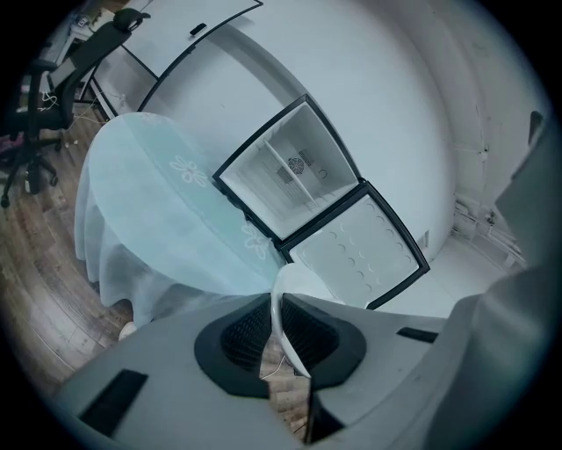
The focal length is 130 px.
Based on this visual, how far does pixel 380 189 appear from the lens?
96.6 centimetres

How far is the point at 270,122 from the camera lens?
371 mm

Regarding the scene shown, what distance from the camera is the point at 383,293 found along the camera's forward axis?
1.169 ft

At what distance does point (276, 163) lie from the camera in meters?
0.61

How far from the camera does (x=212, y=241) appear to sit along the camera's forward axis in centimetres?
30.0

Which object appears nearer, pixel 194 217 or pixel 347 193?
pixel 194 217

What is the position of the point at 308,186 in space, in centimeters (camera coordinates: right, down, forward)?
(14.5, -19.8, 66.6)

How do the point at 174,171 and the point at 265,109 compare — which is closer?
the point at 174,171

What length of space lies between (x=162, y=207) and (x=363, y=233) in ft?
1.90

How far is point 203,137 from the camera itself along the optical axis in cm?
78.4

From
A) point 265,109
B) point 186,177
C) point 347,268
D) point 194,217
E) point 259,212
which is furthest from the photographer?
point 265,109

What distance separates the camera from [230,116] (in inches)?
29.76

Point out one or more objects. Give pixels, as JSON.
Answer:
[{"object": "small fridge", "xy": [294, 171]}]

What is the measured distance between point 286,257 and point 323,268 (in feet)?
0.49

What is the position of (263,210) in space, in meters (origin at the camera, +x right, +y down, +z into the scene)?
(-0.076, -0.065, 0.592)

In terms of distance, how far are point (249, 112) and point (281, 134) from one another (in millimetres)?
489

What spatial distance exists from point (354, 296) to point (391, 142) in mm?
1198

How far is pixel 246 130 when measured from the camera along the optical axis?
0.81 metres
